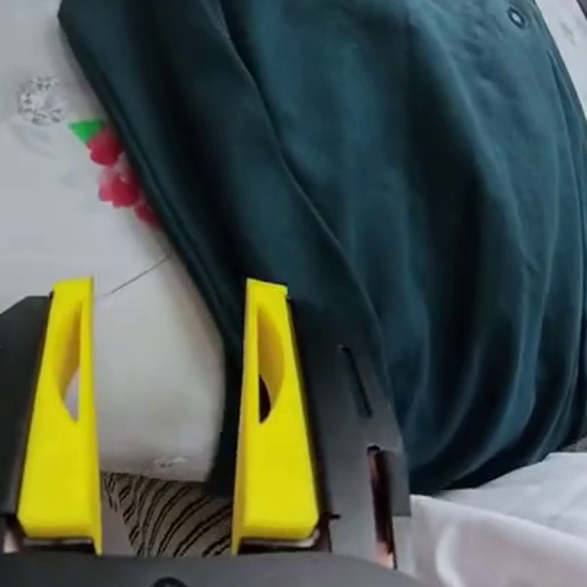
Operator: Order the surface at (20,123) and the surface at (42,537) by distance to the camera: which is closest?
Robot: The surface at (42,537).
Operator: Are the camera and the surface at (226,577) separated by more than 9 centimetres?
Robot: No.
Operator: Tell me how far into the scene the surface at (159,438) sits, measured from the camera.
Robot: 19.3 centimetres.
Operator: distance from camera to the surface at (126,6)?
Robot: 18.1 centimetres.
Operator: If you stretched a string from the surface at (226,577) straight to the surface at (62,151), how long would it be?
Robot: 19.8 centimetres.
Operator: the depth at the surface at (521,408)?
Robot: 29.6 centimetres.
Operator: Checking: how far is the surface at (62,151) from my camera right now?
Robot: 17.4 centimetres.
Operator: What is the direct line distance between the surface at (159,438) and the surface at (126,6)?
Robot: 23.9 centimetres.
